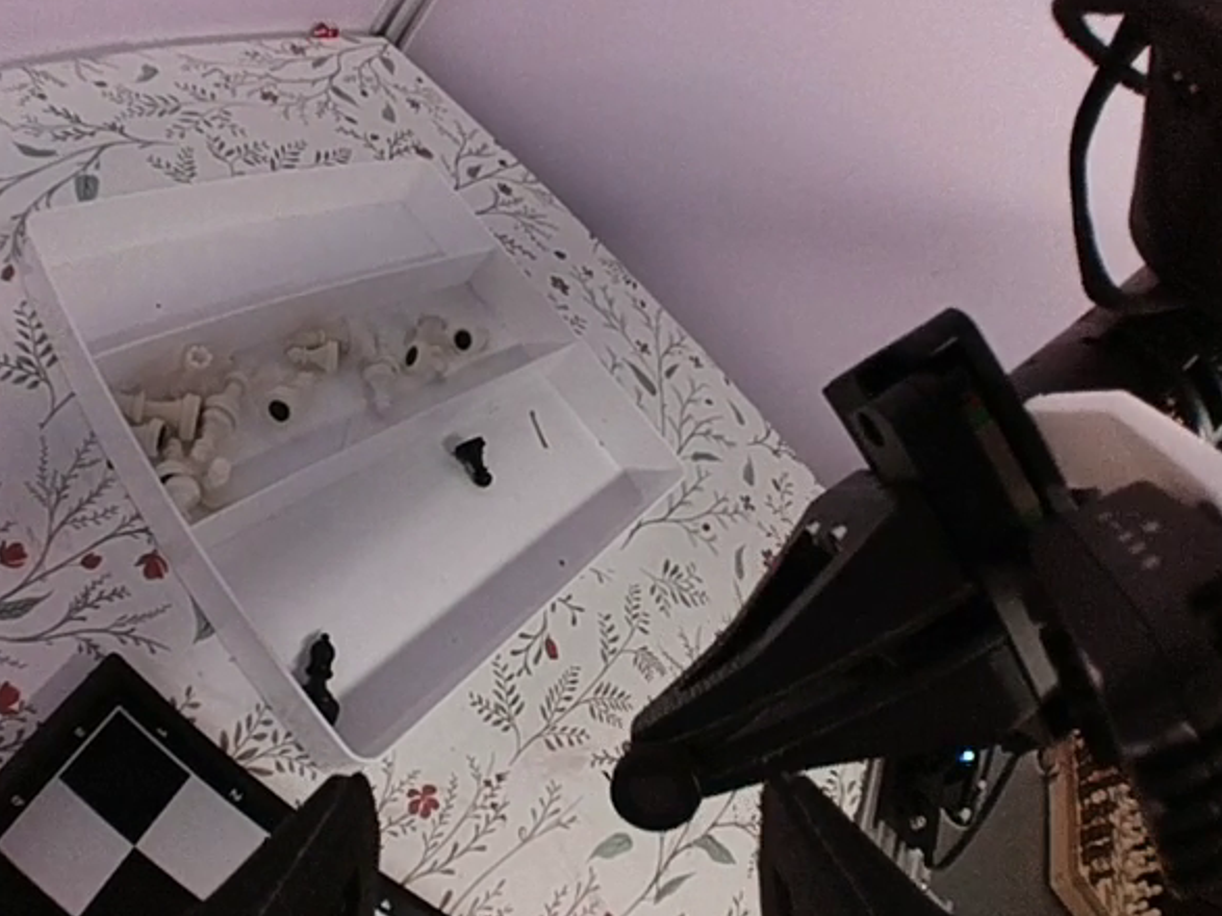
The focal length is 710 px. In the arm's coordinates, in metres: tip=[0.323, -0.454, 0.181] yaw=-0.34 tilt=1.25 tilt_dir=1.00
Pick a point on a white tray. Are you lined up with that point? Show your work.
White tray: at (352, 533)
Spot straight below the gripper: (279, 878)
Offset right in the picture ≈ 0.003 m
Offset up in the picture ≈ 0.145 m
Picture right, in the arm's axes = (cos(yaw), sin(yaw)) = (cos(-0.34), sin(-0.34)) = (0.943, -0.333)
Picture up, in the arm's axes = (-sin(yaw), cos(yaw)) = (0.333, 0.943)
Move = offset right × picture right + offset up × picture up = 0.003 × (0.943, -0.333) + 0.145 × (0.333, 0.943) = (0.051, 0.136) m
Goal = tip + move = (0.323, -0.454) + (0.051, 0.136) = (0.374, -0.318) m
Length of the move = √(0.051² + 0.136²) = 0.145 m
Lined up (within 0.02 m)? 0.145 ≥ 0.02, so no
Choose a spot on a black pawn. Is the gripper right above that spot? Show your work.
Black pawn: at (319, 654)
Spot straight below the gripper: (279, 878)
Offset right in the picture ≈ -0.001 m
Offset up in the picture ≈ 0.086 m
Picture right, in the arm's axes = (cos(yaw), sin(yaw)) = (cos(-0.34), sin(-0.34)) = (0.943, -0.333)
Picture up, in the arm's axes = (-sin(yaw), cos(yaw)) = (0.333, 0.943)
Move = offset right × picture right + offset up × picture up = -0.001 × (0.943, -0.333) + 0.086 × (0.333, 0.943) = (0.028, 0.081) m
Goal = tip + move = (0.323, -0.454) + (0.028, 0.081) = (0.351, -0.373) m
Length of the move = √(0.028² + 0.081²) = 0.086 m
Lined up (within 0.02 m)? 0.086 ≥ 0.02, so no
